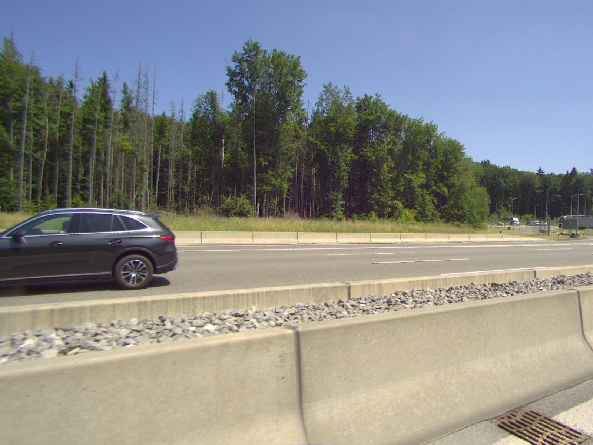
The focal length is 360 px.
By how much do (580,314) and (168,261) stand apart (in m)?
7.49

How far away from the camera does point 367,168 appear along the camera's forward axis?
73595 millimetres

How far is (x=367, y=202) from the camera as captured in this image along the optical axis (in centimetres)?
7153

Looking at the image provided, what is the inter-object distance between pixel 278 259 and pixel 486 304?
1073cm

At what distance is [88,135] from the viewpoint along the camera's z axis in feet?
226

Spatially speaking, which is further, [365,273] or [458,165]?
[458,165]

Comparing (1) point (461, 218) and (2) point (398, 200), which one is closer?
(2) point (398, 200)

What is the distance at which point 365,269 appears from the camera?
11.3 m

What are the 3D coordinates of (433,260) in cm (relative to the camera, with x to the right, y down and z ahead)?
(558, 148, 1461)

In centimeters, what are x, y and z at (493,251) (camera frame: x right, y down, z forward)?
(1120, 159, 2020)

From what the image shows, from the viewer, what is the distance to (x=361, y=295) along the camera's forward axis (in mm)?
3835

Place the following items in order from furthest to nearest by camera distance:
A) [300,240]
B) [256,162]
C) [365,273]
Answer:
[256,162] → [300,240] → [365,273]

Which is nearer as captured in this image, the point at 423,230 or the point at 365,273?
the point at 365,273

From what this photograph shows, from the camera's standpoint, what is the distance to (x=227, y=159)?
221 feet

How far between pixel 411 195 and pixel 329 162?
24.4 meters

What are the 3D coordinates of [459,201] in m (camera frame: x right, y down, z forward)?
(32.35, -3.91, 70.77)

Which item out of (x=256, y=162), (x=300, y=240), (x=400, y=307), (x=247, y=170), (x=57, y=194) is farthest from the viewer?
(x=57, y=194)

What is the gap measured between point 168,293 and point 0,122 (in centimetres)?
5447

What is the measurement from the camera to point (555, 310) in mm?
3649

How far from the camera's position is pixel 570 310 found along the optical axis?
383cm

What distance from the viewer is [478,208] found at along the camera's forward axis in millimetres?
71984

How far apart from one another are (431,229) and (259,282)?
35.4 m

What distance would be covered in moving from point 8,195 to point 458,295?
2220 inches
